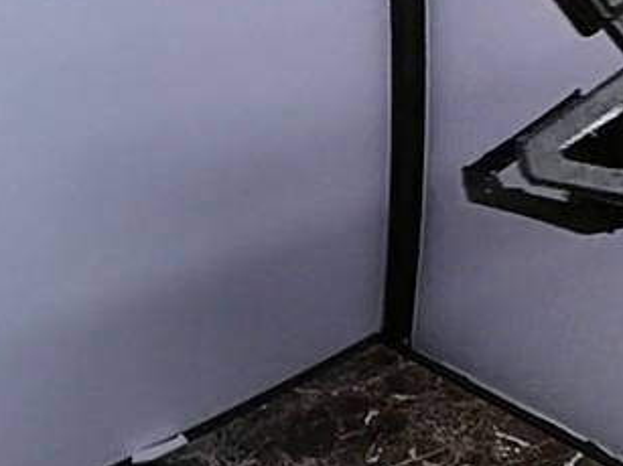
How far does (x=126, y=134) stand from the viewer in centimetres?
58.5

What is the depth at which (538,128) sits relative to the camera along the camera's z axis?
0.839ft

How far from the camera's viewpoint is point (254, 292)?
744 mm

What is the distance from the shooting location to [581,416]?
0.749 meters

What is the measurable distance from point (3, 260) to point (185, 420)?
0.956ft

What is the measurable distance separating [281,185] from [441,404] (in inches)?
11.65

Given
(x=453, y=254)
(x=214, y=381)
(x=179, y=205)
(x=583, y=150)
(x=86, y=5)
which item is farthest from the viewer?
(x=453, y=254)

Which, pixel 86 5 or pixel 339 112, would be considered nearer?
pixel 86 5

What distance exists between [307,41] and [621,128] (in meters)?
0.481

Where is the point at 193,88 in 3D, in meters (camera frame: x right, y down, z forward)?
(-0.105, -0.132, 0.620)

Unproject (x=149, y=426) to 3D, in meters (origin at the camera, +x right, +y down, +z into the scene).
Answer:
(-0.165, 0.204, 0.696)

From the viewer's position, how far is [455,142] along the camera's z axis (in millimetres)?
799

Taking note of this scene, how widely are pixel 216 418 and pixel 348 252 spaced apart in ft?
0.812

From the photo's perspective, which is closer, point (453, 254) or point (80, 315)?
point (80, 315)

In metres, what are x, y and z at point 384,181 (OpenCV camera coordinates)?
(0.088, -0.062, 0.839)

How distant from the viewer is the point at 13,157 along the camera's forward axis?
1.701ft

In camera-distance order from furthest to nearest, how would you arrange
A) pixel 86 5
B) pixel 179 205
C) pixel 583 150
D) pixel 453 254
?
pixel 453 254 > pixel 179 205 > pixel 86 5 > pixel 583 150

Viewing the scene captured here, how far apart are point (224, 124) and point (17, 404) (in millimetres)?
327

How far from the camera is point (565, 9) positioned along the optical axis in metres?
0.310

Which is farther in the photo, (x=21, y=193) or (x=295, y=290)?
(x=295, y=290)

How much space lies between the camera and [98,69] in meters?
0.549

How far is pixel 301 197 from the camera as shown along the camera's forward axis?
2.463 feet

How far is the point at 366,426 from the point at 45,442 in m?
0.329
